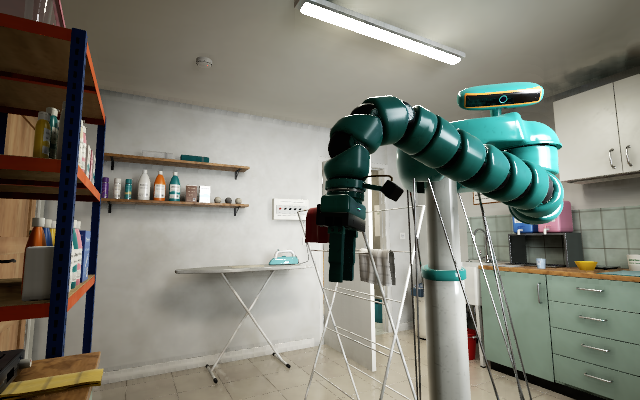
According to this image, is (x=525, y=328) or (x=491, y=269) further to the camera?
(x=491, y=269)

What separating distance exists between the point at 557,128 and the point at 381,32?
1.753 meters

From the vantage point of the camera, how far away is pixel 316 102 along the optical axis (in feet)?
10.460

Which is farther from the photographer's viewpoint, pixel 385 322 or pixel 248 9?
pixel 385 322

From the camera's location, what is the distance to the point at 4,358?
0.780 m

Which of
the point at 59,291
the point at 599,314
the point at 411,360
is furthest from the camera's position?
the point at 411,360

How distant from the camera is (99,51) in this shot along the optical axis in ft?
7.537

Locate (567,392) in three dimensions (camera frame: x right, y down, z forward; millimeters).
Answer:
(1752, 1363, 2394)

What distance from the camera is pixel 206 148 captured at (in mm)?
3235

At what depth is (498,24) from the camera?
2.041m

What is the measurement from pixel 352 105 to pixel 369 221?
3.753ft

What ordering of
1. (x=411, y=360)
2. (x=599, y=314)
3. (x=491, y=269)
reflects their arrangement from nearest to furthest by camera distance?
(x=599, y=314), (x=491, y=269), (x=411, y=360)

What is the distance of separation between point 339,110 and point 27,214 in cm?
262.8

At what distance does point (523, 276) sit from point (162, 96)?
3381mm

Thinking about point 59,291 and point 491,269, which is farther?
point 491,269

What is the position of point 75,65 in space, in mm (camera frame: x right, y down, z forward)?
(-774, -426, 1070)

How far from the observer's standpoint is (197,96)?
119.41 inches

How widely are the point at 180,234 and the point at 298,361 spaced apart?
1586mm

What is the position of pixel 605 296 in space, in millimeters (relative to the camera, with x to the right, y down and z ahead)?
(1833, 619, 2171)

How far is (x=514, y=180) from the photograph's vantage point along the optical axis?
680mm

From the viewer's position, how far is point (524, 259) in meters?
3.182

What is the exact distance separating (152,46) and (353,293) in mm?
2538

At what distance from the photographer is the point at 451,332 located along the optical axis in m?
1.017
